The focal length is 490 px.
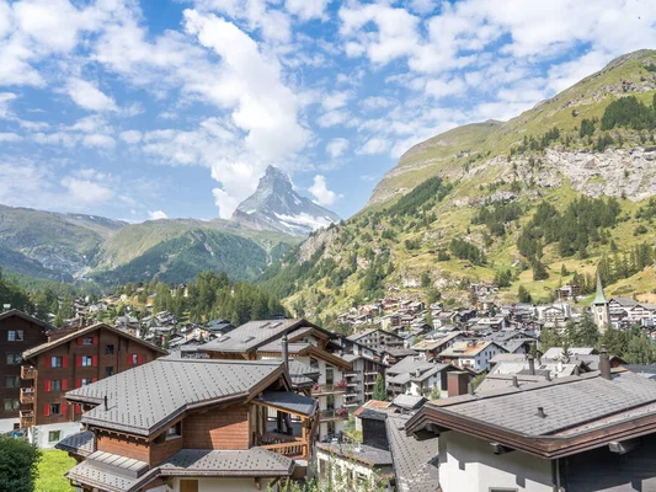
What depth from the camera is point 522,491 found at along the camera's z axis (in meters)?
10.2

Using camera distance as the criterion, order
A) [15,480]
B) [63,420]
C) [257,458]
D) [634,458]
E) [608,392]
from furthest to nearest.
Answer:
[63,420] → [15,480] → [257,458] → [608,392] → [634,458]

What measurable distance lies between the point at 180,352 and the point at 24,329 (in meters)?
17.4

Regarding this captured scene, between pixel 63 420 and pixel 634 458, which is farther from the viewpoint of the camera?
pixel 63 420

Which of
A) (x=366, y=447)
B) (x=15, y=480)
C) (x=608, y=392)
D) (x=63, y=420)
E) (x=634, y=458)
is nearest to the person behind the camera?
(x=634, y=458)

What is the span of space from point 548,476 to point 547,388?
3895 millimetres

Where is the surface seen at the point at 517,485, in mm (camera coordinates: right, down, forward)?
(3973, 5031, 10267)

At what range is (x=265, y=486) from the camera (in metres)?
16.0

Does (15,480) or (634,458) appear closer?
(634,458)

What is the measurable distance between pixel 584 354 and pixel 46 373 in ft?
240

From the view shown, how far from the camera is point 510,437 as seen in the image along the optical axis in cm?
987

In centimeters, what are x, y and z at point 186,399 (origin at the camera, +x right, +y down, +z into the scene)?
(-471, 510, 1616)

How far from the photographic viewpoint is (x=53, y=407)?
45597 mm

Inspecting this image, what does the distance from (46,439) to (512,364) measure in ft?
182

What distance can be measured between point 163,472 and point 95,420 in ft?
11.0

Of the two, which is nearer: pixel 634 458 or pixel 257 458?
pixel 634 458

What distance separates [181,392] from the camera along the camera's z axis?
662 inches

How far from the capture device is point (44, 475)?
99.6 feet

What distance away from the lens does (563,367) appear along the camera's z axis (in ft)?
176

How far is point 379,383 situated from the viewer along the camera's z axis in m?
74.6

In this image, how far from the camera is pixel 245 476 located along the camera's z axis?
1526cm

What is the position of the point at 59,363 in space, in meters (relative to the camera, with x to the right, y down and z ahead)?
(-25.83, 11.35, 46.69)

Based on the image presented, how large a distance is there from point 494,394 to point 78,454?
53.4ft
